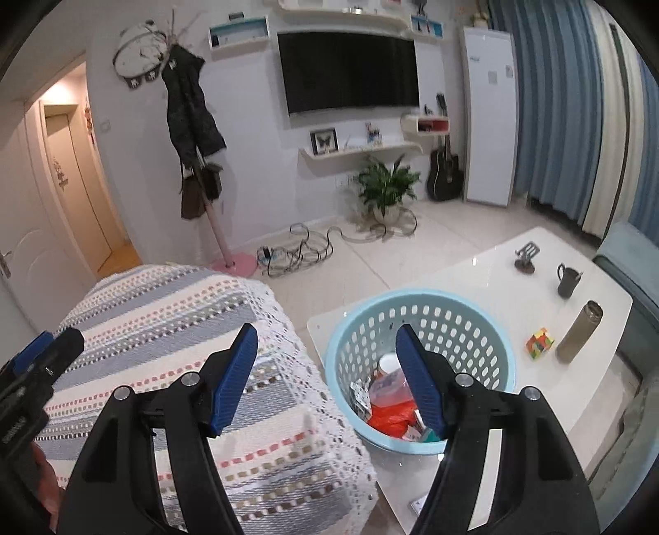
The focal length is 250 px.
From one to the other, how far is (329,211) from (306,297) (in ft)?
2.775

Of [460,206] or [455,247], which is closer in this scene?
[455,247]

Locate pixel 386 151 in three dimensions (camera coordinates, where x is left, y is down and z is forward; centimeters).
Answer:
(-46.2, -92.5, 183.4)

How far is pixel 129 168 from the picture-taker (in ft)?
3.940

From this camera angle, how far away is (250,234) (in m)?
1.815

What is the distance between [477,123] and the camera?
5.380ft

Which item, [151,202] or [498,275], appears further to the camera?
[151,202]

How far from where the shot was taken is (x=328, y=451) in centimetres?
17.3

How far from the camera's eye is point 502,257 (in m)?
0.822

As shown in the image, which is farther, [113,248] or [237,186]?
[113,248]

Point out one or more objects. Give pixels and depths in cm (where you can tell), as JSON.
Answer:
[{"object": "small stand", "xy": [525, 259], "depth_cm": 72.4}, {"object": "orange wrapper", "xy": [391, 418], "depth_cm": 35.3}, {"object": "white table", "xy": [494, 272], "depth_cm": 76.8}, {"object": "clear plastic bottle", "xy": [389, 385]}, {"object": "dark mug", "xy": [567, 280]}, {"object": "colour cube", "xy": [540, 343], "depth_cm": 46.0}]

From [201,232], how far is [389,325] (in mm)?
1628

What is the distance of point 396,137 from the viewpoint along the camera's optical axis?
71.65 inches

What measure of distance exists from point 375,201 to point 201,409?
5.892 ft

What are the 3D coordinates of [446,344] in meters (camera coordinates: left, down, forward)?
(-0.217, 0.142, 0.416)

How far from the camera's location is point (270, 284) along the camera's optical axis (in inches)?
59.18

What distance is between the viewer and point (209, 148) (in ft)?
3.521

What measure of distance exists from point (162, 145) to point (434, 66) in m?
2.236
